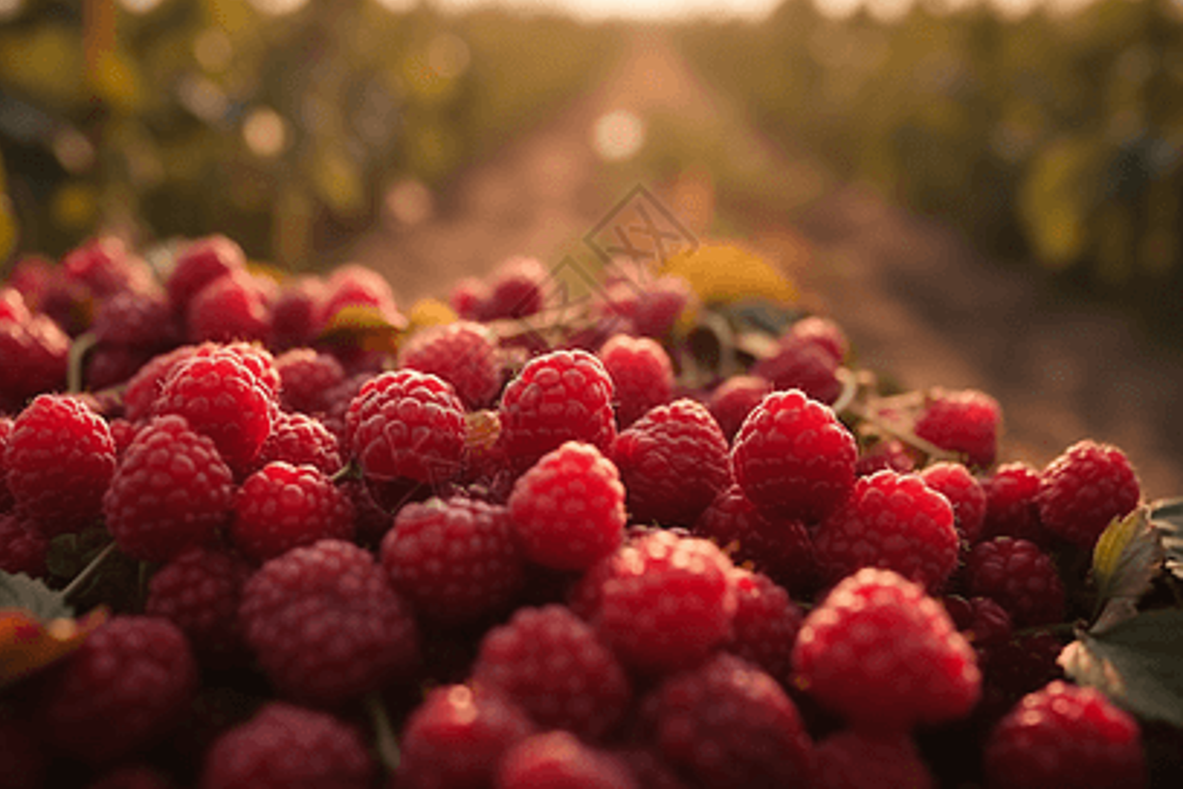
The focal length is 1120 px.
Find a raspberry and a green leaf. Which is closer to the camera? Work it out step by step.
Raspberry: pixel (885, 654), depth ~ 12.0 cm
Green leaf: pixel (1123, 567), depth ~ 15.3 cm
Compare the depths: 12.0 < 15.3
Closer: raspberry
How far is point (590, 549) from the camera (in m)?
0.13
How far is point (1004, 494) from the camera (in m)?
0.18
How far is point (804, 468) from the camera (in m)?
0.15
